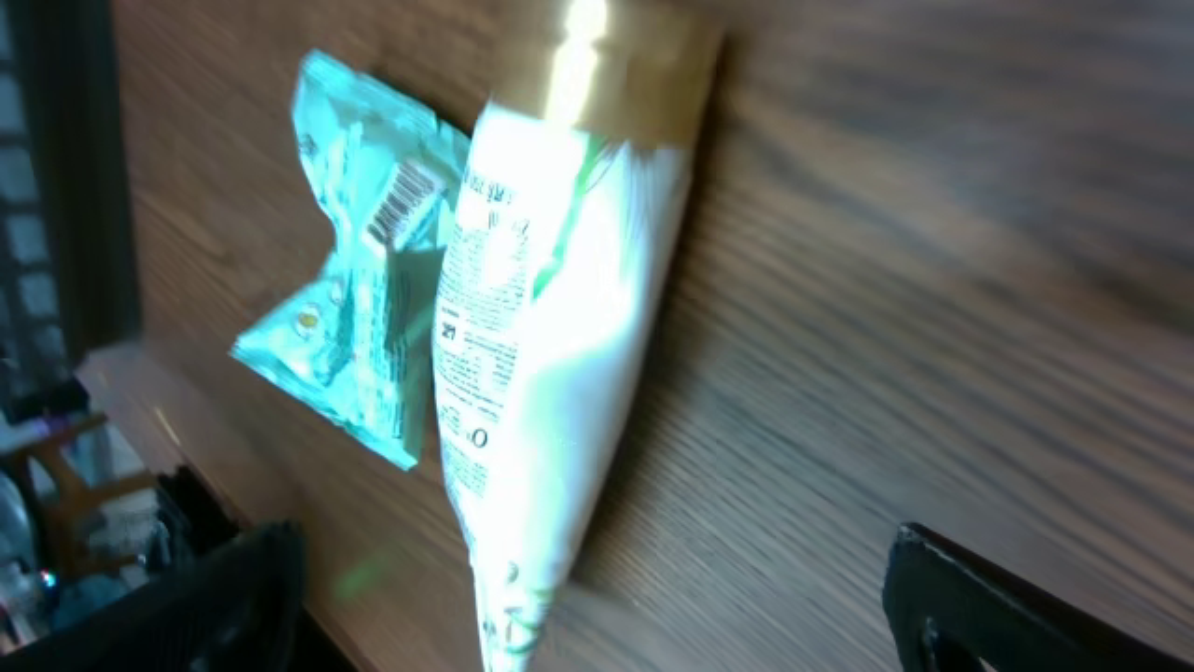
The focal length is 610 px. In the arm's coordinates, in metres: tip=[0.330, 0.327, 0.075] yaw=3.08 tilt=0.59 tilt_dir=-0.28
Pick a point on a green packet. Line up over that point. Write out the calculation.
Green packet: pixel (338, 346)
Going straight down, the gripper lands at: (762, 389)
Gap right in the image ≈ -0.144 m
Gap up in the image ≈ -0.008 m (as if seen from straight overhead; perspective puts the point's pixel above the landing spot)
Image right, in the arm's axes = (cos(yaw), sin(yaw)) = (cos(3.08), sin(3.08)) = (-0.998, 0.062)
Image up, in the arm's axes = (-sin(yaw), cos(yaw)) = (-0.062, -0.998)
Move = gap right * image right + gap up * image up = -0.144 * (-0.998, 0.062) + (-0.008) * (-0.062, -0.998) = (0.144, -0.001) m
Target = tip + move = (0.330, 0.327) + (0.144, -0.001) = (0.474, 0.326) m
Length of the move = sqrt(0.144^2 + (-0.001)^2) = 0.144 m
Lined up to begin with (within 0.02 m)? 0.144 >= 0.02, so no
